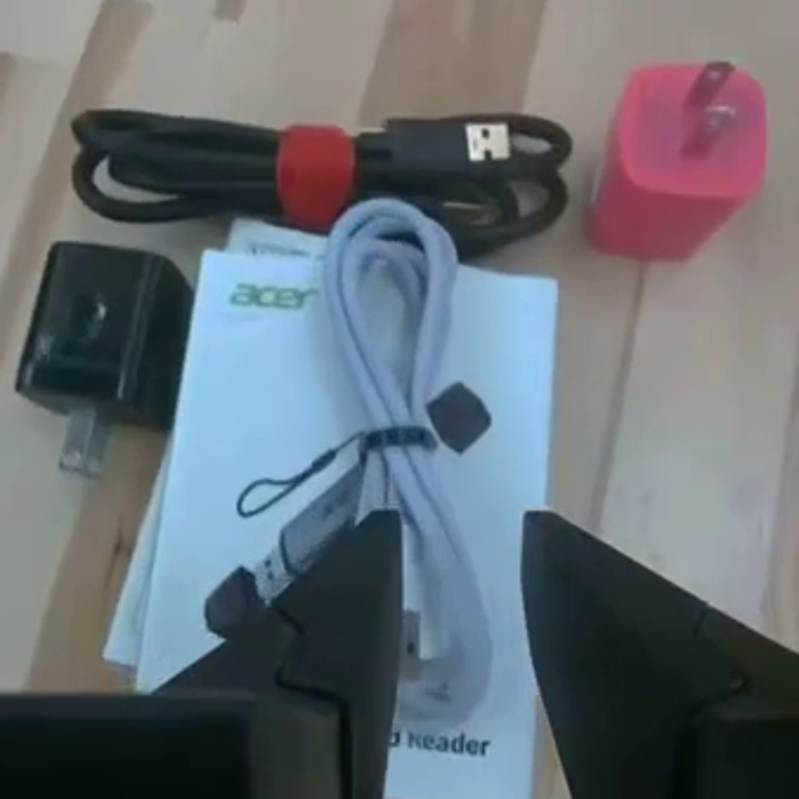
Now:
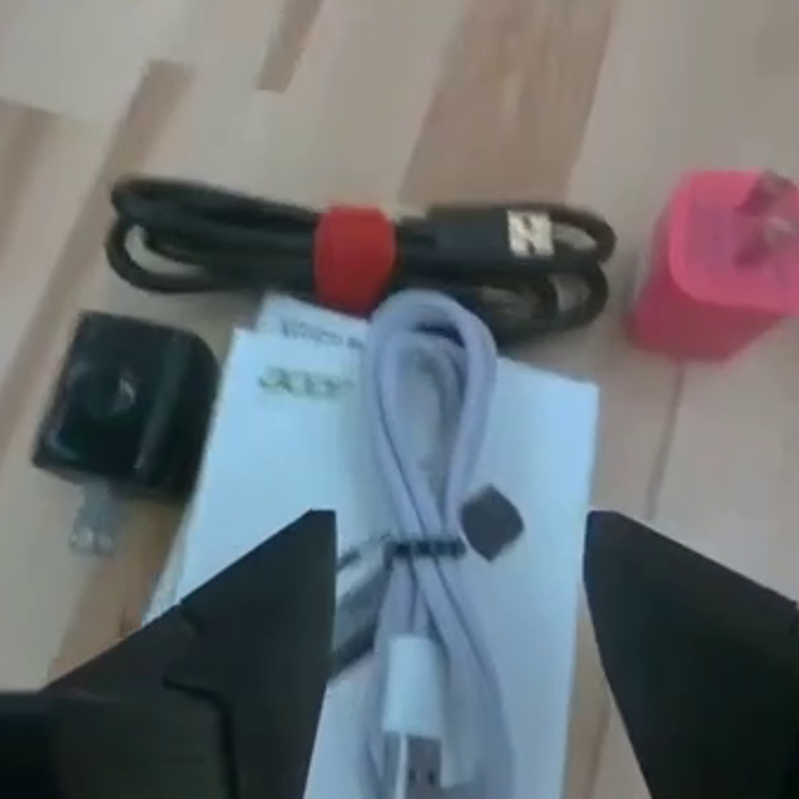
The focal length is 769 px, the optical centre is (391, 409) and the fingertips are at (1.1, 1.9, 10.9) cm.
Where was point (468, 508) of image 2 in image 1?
[436, 404]
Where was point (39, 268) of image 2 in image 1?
[10, 207]
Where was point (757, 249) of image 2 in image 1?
[704, 138]
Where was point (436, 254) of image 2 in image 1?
[394, 165]
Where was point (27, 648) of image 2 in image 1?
[28, 574]
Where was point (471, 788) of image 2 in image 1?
[450, 659]
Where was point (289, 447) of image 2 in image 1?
[262, 359]
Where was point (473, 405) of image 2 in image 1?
[436, 305]
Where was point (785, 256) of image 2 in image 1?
[730, 141]
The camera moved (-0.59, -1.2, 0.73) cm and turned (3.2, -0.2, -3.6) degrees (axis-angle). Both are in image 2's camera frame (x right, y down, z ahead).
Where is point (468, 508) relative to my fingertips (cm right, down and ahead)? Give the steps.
Same point in image 1: (436, 404)
Lens distortion: small
Without the rotation = (436, 404) rotated by (-3.2, 0.2, 3.6) degrees = (438, 450)
Shift in y = 450 - 508 = -58 px
Pixels from centre = 450 - 409 = 41 px
Depth = (focal length × move down - pixels from centre × move ahead) / shift = (769 × (-1.2) - 41 × 0.73) / (-58) = (-922.8 - 29.93) / (-58) = -952.73 / (-58) = 16.4 cm
Right of the camera = (x - centre x) × depth / focal length = (468 - 391) × 16.4 / 769 = 1.6 cm
Down from the camera = (y - centre y) × depth / focal length = (508 - 409) × 16.4 / 769 = 2.1 cm
Offset = (right, down, depth) - fingertips = (1.6, 2.1, 16.4) - (1.1, 1.9, 10.9) = (0.5, 0.2, 5.5) cm
Between the fingers? no
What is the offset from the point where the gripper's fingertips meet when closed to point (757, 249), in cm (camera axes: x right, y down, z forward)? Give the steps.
Same point in image 1: (704, 138)
Lens distortion: small
Without the rotation = (704, 138) rotated by (-3.2, 0.2, 3.6) degrees = (717, 205)
Shift in y = 205 - 249 = -44 px
Pixels from centre = 205 - 409 = -204 px
Depth = (focal length × move down - pixels from centre × move ahead) / shift = (769 × (-1.2) - (-204) × 0.73) / (-44) = (-922.8 - (-148.92)) / (-44) = -773.88 / (-44) = 17.6 cm
Right of the camera = (x - centre x) × depth / focal length = (757 - 391) × 17.6 / 769 = 8.4 cm
Down from the camera = (y - centre y) × depth / focal length = (249 - 409) × 17.6 / 769 = -3.7 cm
Offset = (right, down, depth) - fingertips = (8.4, -3.7, 17.6) - (1.1, 1.9, 10.9) = (7.3, -5.6, 6.7) cm
Between the fingers? no
